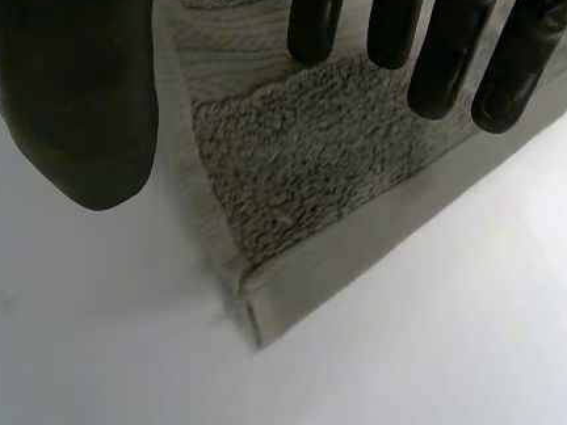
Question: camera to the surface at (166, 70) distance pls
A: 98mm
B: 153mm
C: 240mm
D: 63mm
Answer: B

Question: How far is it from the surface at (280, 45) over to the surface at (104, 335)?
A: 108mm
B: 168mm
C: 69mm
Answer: A

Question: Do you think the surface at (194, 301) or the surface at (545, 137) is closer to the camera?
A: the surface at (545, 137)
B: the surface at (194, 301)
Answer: B

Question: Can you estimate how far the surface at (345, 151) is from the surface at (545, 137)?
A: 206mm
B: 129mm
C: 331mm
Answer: B

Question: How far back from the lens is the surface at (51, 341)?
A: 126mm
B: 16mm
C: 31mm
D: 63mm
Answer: A

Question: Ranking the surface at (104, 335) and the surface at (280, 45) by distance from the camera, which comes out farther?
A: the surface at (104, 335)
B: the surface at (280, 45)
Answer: B

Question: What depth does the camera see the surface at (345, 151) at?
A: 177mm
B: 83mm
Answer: A

